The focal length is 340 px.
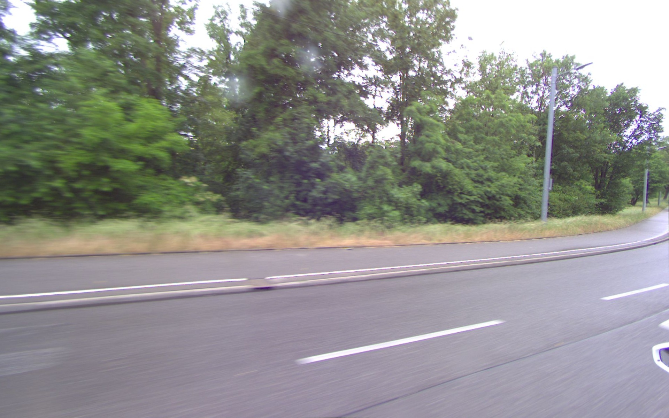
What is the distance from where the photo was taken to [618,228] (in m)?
22.2

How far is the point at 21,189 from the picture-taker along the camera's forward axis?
10.4 metres

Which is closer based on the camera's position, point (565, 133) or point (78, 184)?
point (78, 184)

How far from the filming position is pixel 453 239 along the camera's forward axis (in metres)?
13.3

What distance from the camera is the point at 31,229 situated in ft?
30.2

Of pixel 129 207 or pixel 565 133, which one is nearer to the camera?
pixel 129 207

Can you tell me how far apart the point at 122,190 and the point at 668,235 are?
95.1ft

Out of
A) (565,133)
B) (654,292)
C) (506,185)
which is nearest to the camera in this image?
(654,292)

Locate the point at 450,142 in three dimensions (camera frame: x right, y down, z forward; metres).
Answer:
(6.14, -3.60, 18.61)

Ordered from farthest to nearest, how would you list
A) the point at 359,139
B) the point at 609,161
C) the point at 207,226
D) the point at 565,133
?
the point at 609,161 → the point at 565,133 → the point at 359,139 → the point at 207,226

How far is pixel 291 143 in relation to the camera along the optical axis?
16214 mm

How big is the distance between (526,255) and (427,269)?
4.32 metres

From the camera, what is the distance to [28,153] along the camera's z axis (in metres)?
9.78

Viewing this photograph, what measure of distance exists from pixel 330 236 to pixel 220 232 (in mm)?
3573

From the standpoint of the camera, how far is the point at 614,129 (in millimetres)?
37247

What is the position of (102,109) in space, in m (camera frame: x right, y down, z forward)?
(-7.17, -2.99, 10.47)

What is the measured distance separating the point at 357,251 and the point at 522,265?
466cm

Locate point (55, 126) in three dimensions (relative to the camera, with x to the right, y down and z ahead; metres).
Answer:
(-8.54, -2.48, 10.41)

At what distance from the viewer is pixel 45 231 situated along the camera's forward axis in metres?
9.06

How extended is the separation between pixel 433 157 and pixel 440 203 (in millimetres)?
2379

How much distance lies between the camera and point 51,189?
35.4 feet

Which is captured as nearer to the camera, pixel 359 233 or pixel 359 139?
pixel 359 233

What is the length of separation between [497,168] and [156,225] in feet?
60.4
